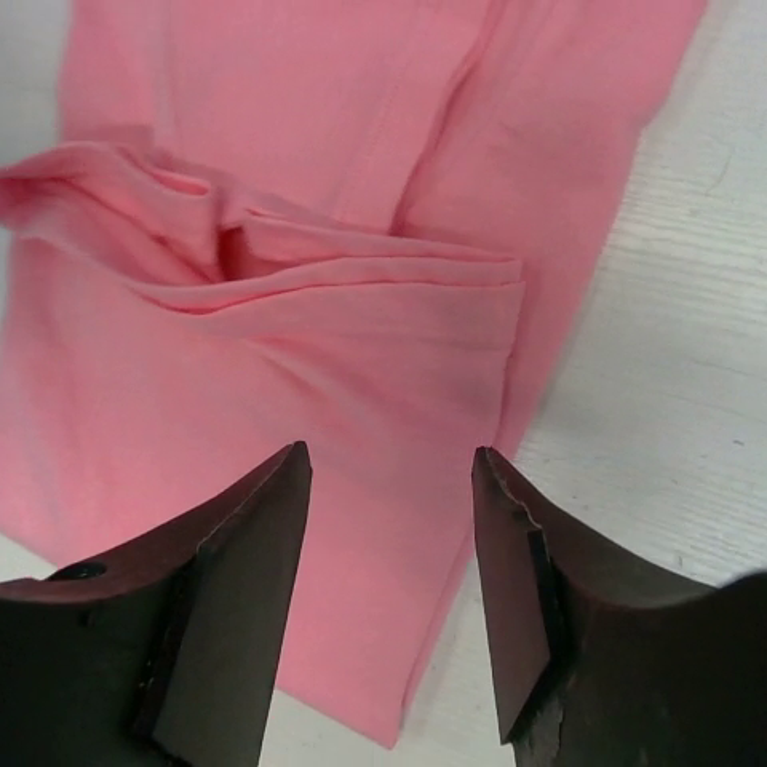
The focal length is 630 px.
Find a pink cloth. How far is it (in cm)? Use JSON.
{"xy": [313, 222], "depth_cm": 23.4}
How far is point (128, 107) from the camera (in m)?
0.262
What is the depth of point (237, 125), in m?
0.247
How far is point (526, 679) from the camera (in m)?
0.087
